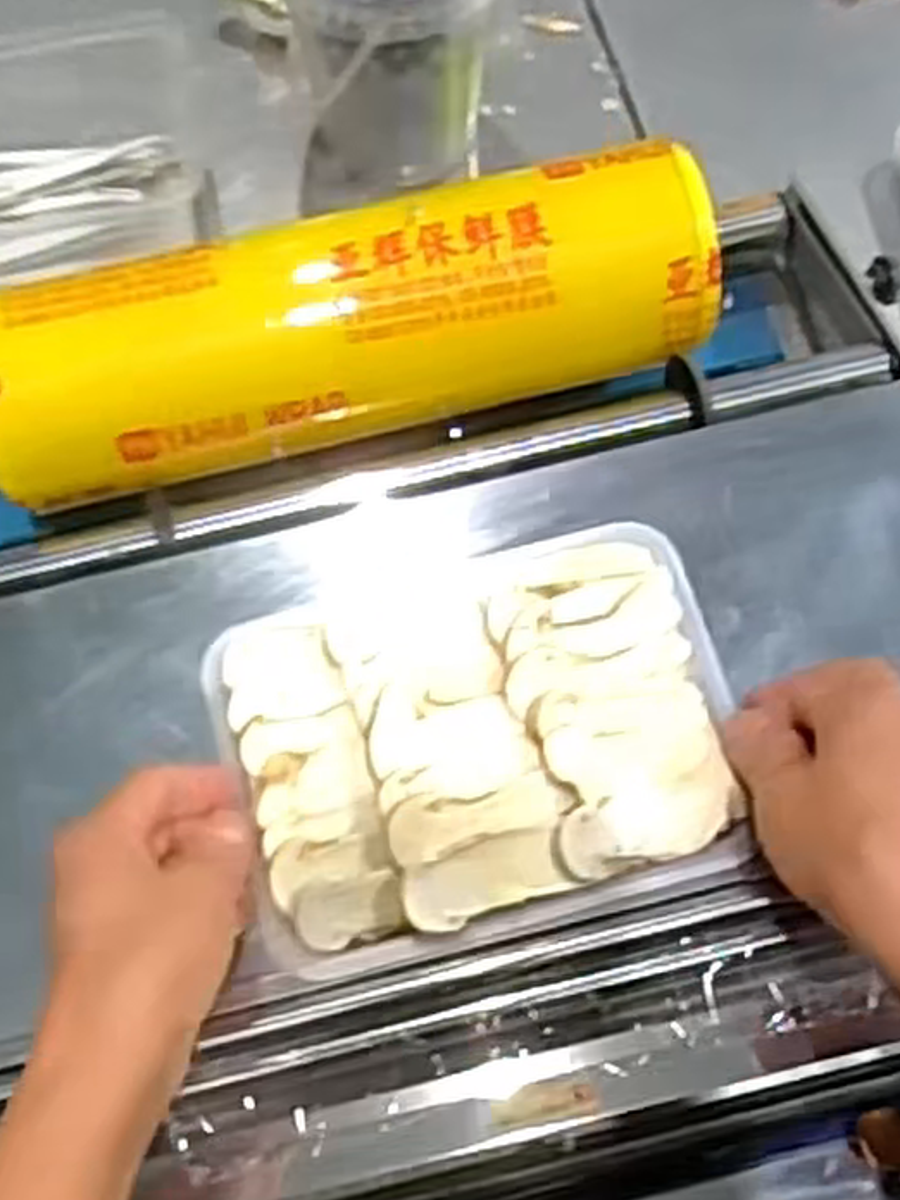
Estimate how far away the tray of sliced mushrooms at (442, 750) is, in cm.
44.5
